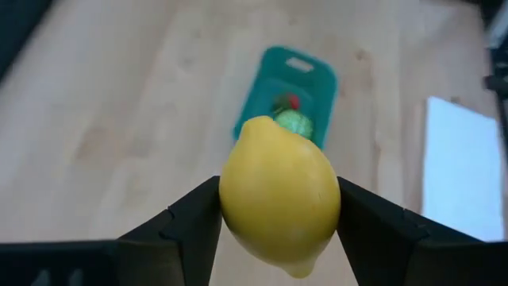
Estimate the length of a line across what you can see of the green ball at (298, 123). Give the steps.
Actual size ≈ 4.5 cm
Edge pixels: (279, 114), (312, 130)
Size in the image = √((312 - 279)² + (130 - 114)²) = 37 px
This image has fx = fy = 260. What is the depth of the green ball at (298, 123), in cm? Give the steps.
Distance from the camera = focal length · actual size / size in the image = 260 · 4.5 / 37 = 31.6 cm
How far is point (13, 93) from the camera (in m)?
0.307
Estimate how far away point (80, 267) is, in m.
0.036
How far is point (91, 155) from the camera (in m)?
0.300
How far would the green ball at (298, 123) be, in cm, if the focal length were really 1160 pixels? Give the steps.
Distance from the camera = focal length · actual size / size in the image = 1160 · 4.5 / 37 = 141.1 cm
